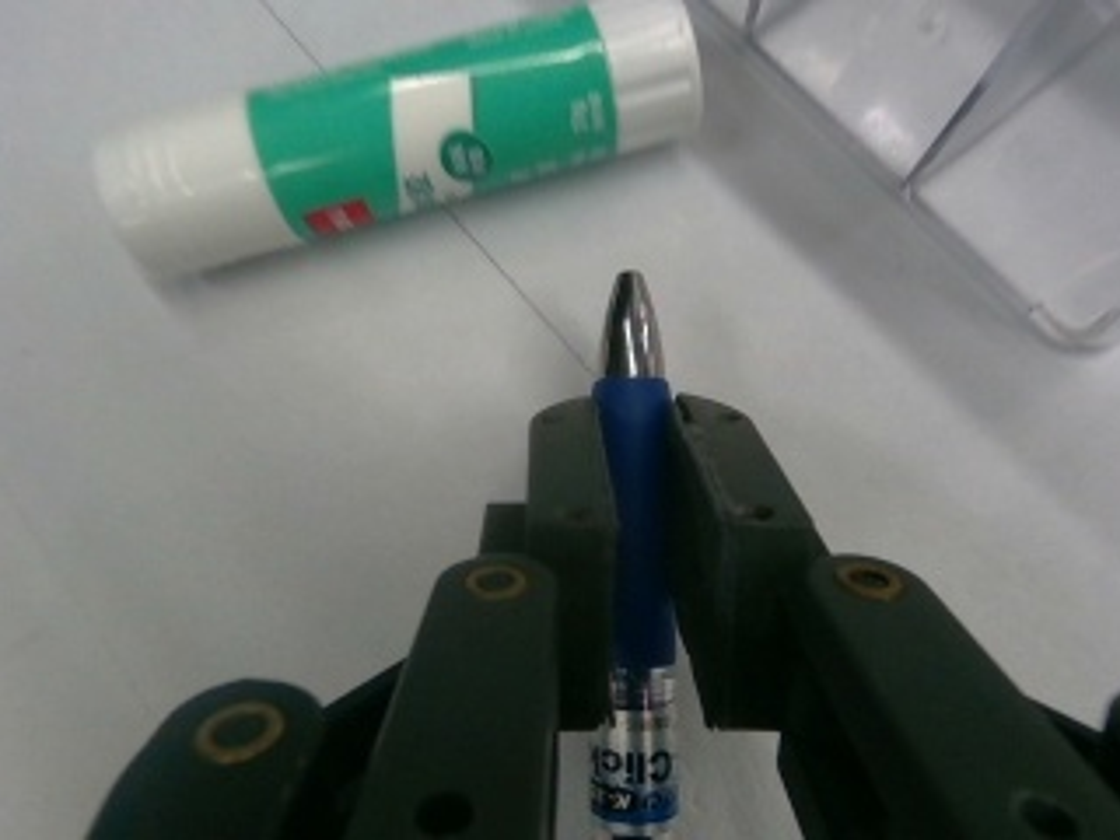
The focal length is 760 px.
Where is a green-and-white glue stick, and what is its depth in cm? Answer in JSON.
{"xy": [264, 169], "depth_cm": 11.8}
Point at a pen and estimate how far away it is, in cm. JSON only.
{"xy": [635, 778], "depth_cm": 9.1}
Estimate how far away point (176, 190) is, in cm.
11.9
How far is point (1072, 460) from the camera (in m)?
0.125
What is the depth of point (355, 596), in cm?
12.6
